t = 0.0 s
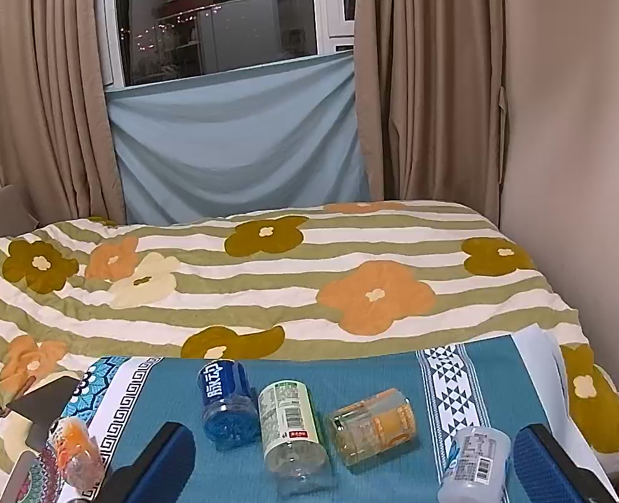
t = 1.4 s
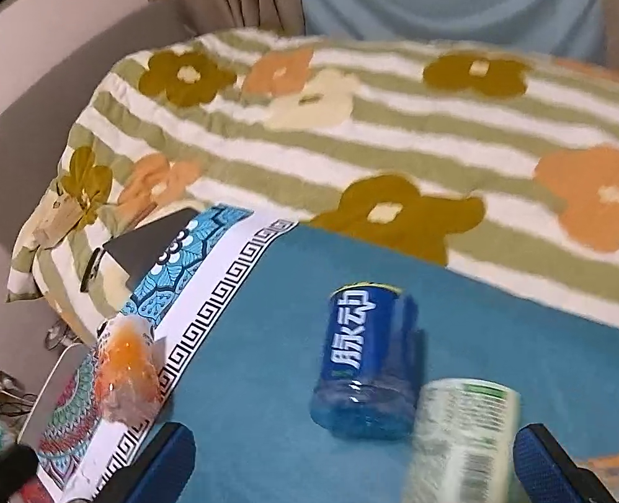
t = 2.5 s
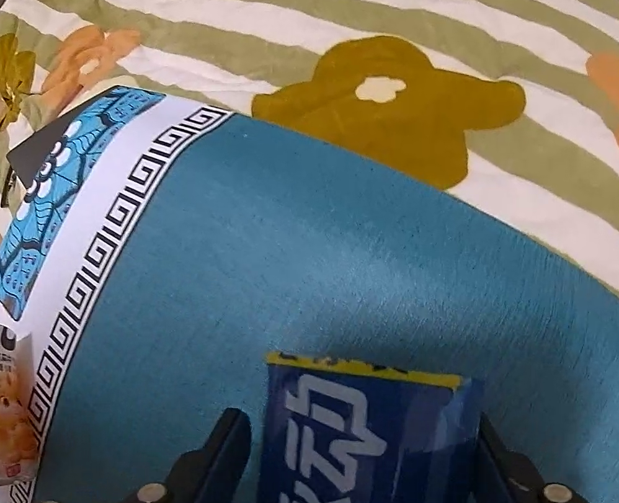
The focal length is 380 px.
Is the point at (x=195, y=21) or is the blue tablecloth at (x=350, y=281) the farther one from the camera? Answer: The point at (x=195, y=21)
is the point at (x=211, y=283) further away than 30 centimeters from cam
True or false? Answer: False
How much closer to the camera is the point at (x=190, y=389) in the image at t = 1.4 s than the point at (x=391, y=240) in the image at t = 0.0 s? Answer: 83.6 centimeters
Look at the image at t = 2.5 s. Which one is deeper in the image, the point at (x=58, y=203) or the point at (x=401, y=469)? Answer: The point at (x=58, y=203)
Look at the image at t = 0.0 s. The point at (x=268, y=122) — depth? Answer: Approximately 155.3 centimeters
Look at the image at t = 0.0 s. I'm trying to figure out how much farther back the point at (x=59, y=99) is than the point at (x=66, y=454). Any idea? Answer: Approximately 92.9 centimeters
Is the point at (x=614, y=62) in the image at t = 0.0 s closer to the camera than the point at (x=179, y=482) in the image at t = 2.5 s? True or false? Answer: False
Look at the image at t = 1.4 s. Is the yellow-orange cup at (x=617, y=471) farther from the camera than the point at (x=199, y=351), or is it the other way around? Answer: The point at (x=199, y=351)
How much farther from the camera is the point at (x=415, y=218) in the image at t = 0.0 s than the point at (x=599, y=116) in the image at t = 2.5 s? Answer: 91.9 centimeters
